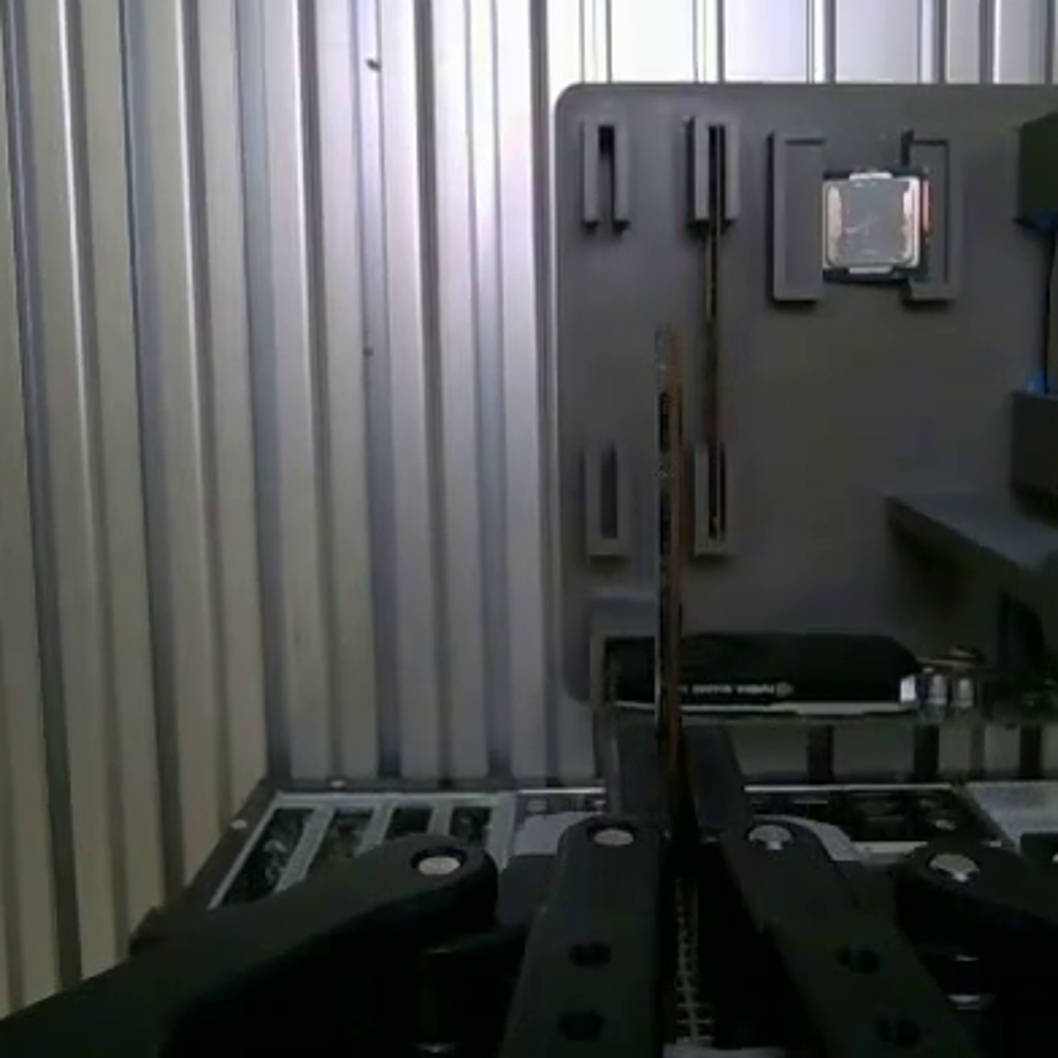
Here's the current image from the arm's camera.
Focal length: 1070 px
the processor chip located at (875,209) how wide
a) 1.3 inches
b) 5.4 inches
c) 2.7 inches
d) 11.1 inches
a
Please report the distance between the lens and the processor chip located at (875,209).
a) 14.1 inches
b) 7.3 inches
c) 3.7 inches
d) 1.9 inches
a
